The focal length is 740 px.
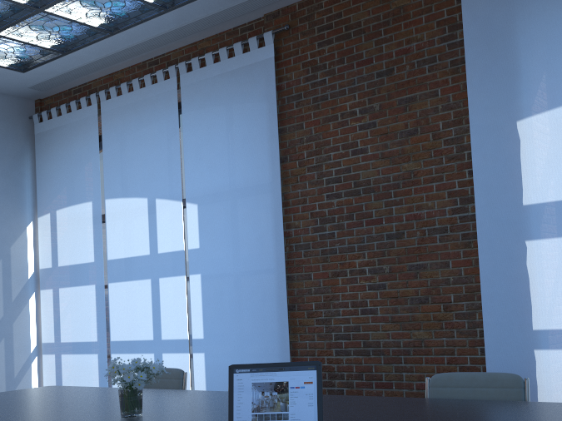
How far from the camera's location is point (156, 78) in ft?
25.8

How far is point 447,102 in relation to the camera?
5.62 meters

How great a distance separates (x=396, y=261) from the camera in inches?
228

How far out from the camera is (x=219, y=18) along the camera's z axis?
273 inches

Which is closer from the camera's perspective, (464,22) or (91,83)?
(464,22)

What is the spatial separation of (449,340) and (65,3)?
4.28 meters

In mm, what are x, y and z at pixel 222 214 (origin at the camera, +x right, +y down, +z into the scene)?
(-544, 39, 6967)

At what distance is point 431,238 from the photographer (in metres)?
5.62

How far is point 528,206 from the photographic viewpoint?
5.07 metres

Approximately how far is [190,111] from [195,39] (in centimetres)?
72

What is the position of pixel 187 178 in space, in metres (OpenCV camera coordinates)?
(-0.91, -0.31, 7.30)

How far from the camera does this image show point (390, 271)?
5.83 meters

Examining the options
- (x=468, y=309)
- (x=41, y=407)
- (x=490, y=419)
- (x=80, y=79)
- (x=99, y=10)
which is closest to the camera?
(x=490, y=419)

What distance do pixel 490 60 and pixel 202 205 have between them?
3.08m

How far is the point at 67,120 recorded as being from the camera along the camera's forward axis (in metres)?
8.65

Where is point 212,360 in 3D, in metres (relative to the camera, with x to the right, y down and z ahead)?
(-0.64, 1.42, 6.92)

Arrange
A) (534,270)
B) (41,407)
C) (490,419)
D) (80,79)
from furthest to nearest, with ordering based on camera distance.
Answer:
(80,79) > (534,270) > (41,407) > (490,419)

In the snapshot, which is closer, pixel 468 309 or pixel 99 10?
pixel 468 309

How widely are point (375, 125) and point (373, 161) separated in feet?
0.97

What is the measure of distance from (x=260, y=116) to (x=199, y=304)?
1.87 metres

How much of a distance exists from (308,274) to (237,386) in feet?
11.2

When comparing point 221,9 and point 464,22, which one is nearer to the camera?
point 464,22

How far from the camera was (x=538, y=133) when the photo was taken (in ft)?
16.6
